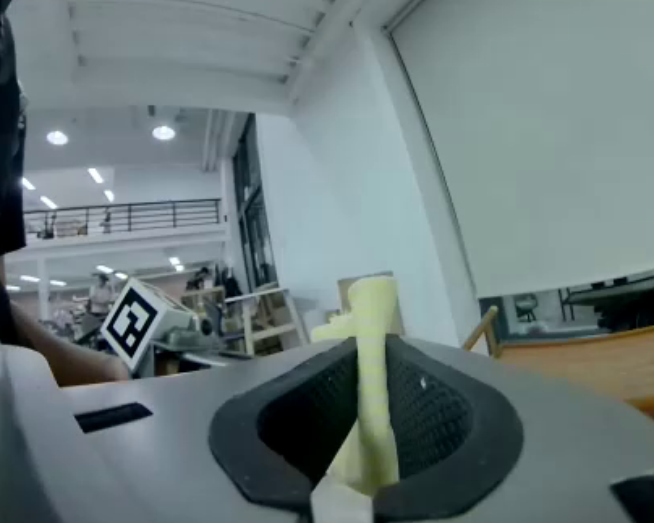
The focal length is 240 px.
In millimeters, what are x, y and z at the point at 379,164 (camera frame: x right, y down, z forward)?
(281, -532, 1248)

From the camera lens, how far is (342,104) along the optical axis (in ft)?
4.763

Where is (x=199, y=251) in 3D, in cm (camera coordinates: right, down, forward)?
(-355.2, -19.3, 668.4)

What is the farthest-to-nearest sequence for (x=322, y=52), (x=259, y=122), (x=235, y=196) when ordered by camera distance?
(x=235, y=196) → (x=259, y=122) → (x=322, y=52)

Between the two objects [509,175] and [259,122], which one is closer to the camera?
[509,175]

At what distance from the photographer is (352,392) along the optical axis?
0.340ft

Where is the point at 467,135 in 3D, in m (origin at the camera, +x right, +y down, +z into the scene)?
(0.671, -0.606, 0.959)

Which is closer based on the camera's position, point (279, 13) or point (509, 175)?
point (509, 175)

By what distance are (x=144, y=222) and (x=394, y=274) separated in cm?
718.3

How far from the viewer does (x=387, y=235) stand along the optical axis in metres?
1.301

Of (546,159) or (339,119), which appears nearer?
(546,159)

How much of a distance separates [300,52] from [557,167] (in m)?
2.088

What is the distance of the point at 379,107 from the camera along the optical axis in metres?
1.156

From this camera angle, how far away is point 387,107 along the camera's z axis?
1105mm

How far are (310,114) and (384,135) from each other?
1.009 meters

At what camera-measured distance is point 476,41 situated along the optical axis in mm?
751

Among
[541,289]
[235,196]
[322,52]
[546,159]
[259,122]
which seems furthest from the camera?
[235,196]

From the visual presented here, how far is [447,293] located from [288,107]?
2.128 metres

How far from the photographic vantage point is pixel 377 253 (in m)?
1.408

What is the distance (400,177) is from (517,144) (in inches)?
22.58

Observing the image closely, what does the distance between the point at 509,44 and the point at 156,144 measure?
717.7cm

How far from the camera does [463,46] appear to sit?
0.816 m

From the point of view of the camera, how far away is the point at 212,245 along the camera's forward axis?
22.577 feet
